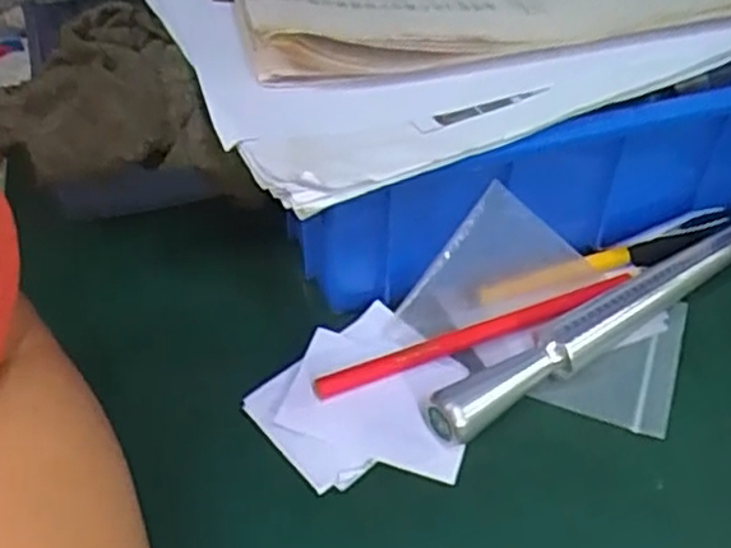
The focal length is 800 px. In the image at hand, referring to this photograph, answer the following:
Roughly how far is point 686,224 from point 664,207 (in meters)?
0.014

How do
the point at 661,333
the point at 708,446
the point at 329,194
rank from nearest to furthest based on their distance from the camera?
1. the point at 329,194
2. the point at 708,446
3. the point at 661,333

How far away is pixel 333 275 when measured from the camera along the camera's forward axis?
0.357 metres

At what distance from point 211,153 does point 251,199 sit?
0.083 metres

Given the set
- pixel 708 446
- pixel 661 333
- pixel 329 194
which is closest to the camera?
pixel 329 194

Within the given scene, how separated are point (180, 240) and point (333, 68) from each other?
12.8 cm

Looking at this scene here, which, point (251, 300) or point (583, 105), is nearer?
point (583, 105)

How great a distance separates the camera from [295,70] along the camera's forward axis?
1.072 feet

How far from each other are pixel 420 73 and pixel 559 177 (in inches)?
2.96

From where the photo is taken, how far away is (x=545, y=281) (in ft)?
1.198

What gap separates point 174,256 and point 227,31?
125mm

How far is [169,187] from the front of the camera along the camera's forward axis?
14.93 inches

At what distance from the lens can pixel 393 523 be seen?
29.3 cm

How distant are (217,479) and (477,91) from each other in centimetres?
18.5

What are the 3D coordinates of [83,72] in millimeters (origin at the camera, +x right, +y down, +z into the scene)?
(-120, -86, 345)

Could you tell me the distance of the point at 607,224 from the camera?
378 millimetres

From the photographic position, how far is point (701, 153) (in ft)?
1.193

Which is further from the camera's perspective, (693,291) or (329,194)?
(693,291)

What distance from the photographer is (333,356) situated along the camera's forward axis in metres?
0.336

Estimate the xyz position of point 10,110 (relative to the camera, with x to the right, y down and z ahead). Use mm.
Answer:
(-150, -70, 344)

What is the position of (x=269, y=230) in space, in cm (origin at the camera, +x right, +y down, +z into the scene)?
(-4.7, -2.2, 39.5)

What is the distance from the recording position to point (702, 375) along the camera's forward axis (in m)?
0.336

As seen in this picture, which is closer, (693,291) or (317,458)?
(317,458)
